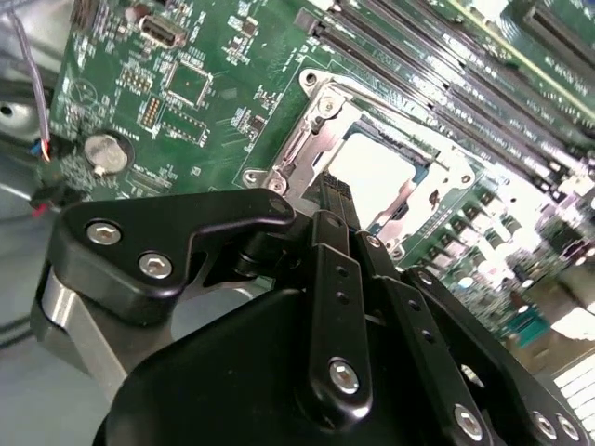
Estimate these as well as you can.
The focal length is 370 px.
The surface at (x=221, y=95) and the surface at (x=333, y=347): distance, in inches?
5.1 inches
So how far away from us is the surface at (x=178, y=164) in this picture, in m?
0.182 metres
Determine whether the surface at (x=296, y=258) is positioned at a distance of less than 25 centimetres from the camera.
Yes
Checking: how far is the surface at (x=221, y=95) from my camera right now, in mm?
164 millimetres
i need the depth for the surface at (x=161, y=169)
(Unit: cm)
18.4 centimetres
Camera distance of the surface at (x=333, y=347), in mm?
69 millimetres
